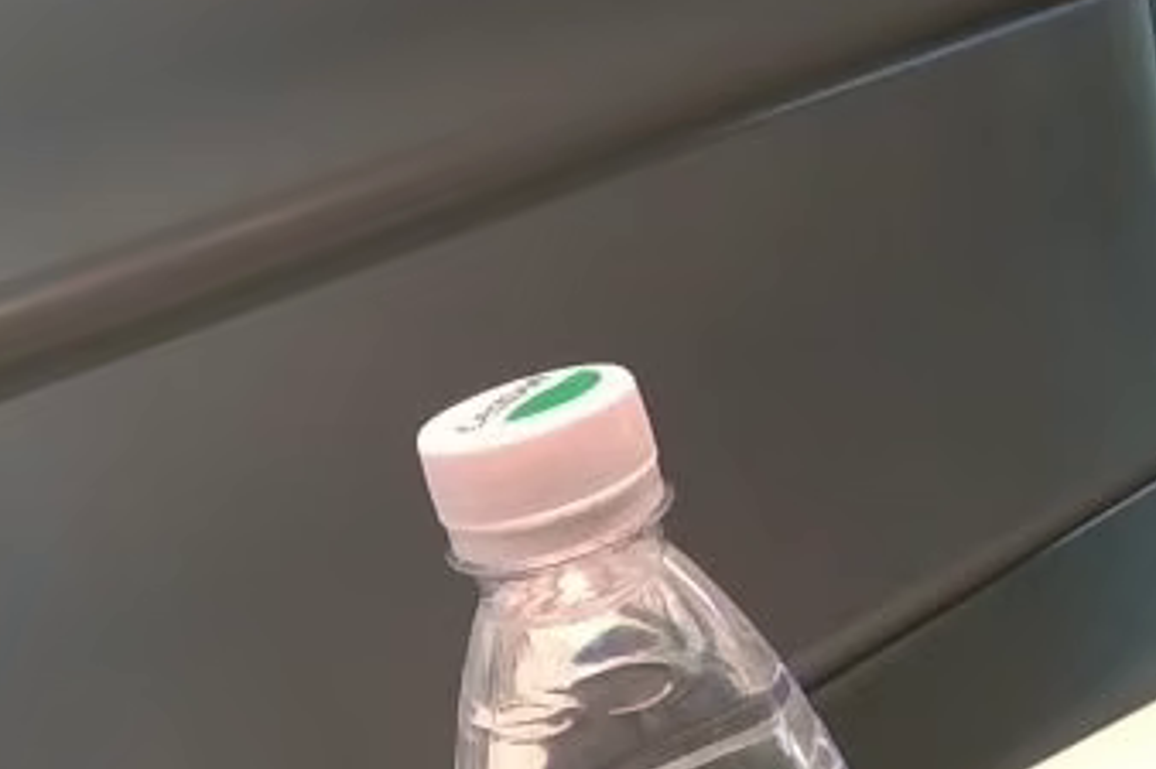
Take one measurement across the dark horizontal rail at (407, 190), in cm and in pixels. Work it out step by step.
True size ≈ 4.2 cm
Edges: (396, 158), (426, 245)
Apparent size = √((426 − 396)² + (245 − 158)²) = 92 px
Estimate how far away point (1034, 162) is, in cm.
115.7
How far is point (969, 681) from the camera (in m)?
1.226
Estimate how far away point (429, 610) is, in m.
0.940
